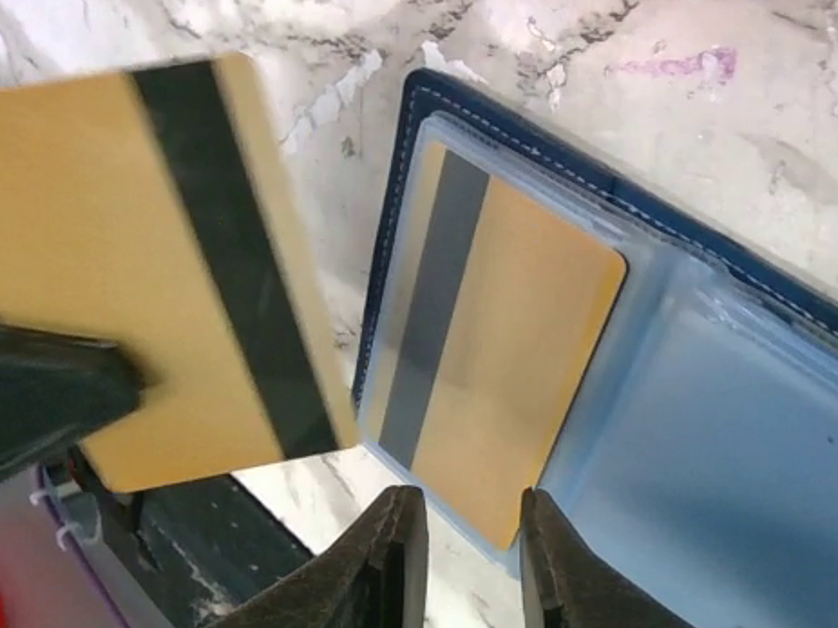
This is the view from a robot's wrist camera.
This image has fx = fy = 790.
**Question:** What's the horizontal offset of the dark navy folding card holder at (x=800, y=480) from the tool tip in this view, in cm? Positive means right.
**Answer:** +5.8

